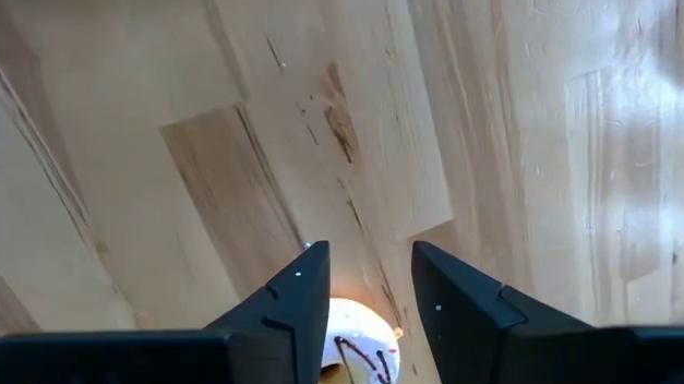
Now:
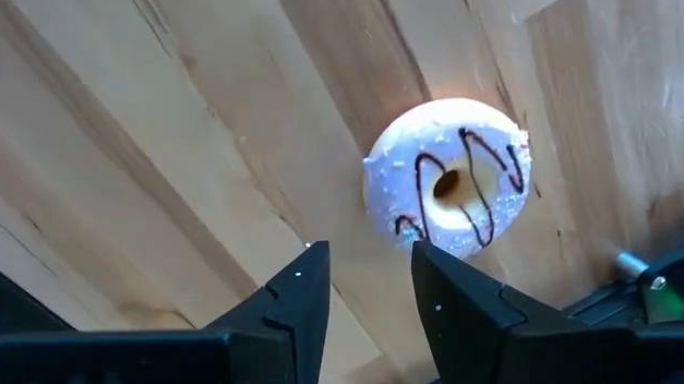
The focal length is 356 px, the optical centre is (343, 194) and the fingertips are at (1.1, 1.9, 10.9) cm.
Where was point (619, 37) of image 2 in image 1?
[481, 255]
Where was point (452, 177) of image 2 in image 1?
[330, 368]
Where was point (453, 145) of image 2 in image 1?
[331, 346]
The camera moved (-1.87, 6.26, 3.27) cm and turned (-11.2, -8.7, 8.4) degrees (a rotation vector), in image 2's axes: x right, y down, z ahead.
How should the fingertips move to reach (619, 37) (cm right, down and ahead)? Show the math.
In image 1: (481, 255)
Lens distortion: small
With the camera's turn undone = (481, 255) rotated by (11.2, 8.7, -8.4) degrees = (549, 161)
Disparity in y = 161 - 37 = 124 px
Pixels from centre = 161 - 194 = -33 px
Depth = (focal length * move down - pixels from centre * move ahead) / disparity = (356 * 6.26 - (-33) * 3.27) / 124 = (2228.56 - (-107.91)) / 124 = 2336.47 / 124 = 18.8 cm
Right of the camera: about 14.7 cm
Down from the camera: about -8.5 cm
Offset = (right, down, depth) - fingertips = (14.7, -8.5, 18.8) - (1.1, 1.9, 10.9) = (13.6, -10.4, 7.9) cm
Between the fingers? no
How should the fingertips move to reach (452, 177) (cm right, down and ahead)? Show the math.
In image 1: (330, 368)
Lens distortion: small
With the camera's turn undone = (330, 368) rotated by (11.2, 8.7, -8.4) degrees = (402, 286)
Disparity in y = 286 - 177 = 109 px
Pixels from centre = 286 - 194 = 92 px
Depth = (focal length * move down - pixels from centre * move ahead) / disparity = (356 * 6.26 - 92 * 3.27) / 109 = (2228.56 - 300.84) / 109 = 1927.72 / 109 = 17.7 cm
Right of the camera = (x - centre x) * depth / focal length = (452 - 343) * 17.7 / 356 = 5.4 cm
Down from the camera = (y - centre y) * depth / focal length = (177 - 194) * 17.7 / 356 = -0.8 cm
Offset = (right, down, depth) - fingertips = (5.4, -0.8, 17.7) - (1.1, 1.9, 10.9) = (4.3, -2.7, 6.8) cm
Between the fingers? no
